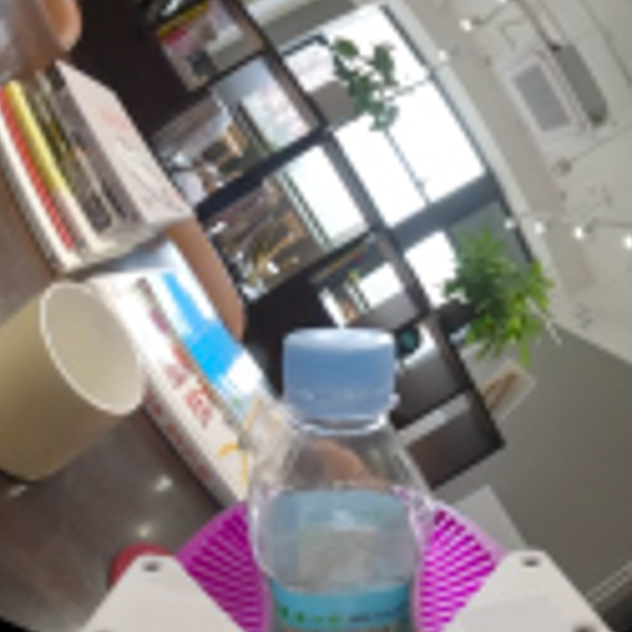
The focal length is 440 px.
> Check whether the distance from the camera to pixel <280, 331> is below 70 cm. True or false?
False.
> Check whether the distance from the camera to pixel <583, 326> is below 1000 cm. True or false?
True.
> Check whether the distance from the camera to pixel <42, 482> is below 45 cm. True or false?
True.
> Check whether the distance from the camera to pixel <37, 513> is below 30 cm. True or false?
True.
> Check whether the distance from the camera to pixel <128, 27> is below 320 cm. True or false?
True.
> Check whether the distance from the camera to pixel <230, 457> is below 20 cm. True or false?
False.
